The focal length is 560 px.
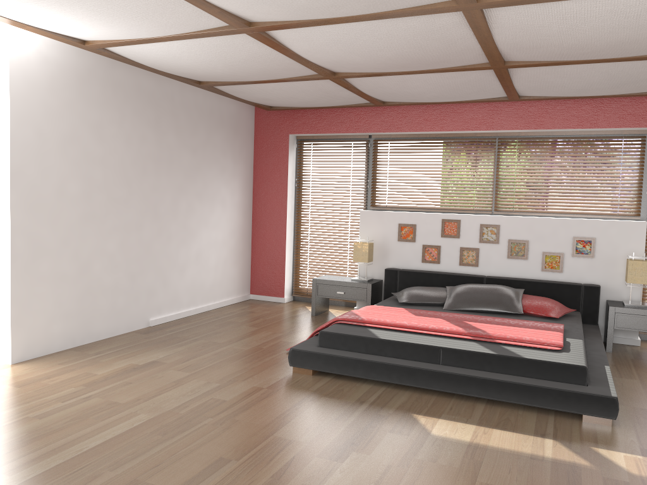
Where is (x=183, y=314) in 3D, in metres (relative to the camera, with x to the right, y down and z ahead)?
(-1.49, 0.77, 5.97)

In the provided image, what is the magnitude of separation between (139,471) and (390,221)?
4278mm

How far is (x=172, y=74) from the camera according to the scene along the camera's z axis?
197 inches

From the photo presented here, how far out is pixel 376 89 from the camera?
524 centimetres

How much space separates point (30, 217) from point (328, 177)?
141 inches

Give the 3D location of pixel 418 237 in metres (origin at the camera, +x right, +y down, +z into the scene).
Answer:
(1.06, -0.05, 6.22)

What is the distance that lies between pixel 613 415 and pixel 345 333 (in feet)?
5.91

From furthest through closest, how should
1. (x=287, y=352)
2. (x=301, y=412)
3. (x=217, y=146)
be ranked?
(x=217, y=146), (x=287, y=352), (x=301, y=412)

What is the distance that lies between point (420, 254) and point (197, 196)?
2.53 meters

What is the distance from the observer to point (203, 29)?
3678 mm

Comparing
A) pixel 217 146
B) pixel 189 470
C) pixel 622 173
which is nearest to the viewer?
pixel 189 470

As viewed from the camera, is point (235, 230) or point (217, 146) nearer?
point (217, 146)

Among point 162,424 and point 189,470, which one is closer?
point 189,470

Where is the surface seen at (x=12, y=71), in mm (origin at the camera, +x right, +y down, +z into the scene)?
(-2228, -1231, 4020)

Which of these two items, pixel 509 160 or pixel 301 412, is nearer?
pixel 301 412

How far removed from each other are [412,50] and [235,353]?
8.95ft

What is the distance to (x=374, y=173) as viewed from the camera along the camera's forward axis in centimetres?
668

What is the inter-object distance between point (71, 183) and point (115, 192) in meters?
0.50

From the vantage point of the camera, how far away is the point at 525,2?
2.94 meters

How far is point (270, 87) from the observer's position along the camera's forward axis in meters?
5.33

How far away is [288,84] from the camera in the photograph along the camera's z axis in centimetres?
520

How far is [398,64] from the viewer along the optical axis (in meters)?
4.21

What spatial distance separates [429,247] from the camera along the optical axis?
617 centimetres
